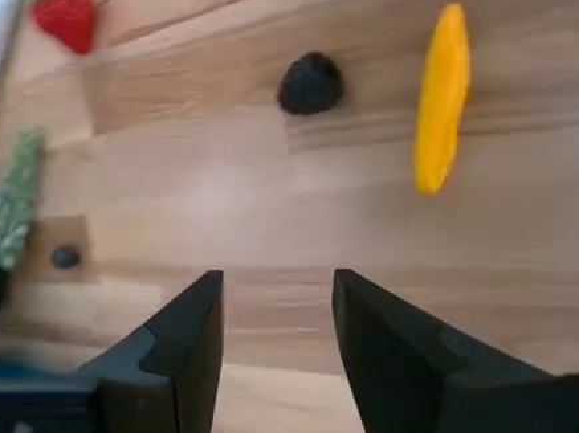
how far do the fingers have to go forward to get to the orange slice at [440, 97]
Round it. approx. 6 cm
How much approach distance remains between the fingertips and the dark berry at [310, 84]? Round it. approx. 8 cm
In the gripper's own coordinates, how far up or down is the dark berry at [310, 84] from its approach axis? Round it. up by 4 cm
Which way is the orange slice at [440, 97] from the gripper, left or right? right
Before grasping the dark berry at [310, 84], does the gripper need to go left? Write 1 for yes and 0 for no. 0
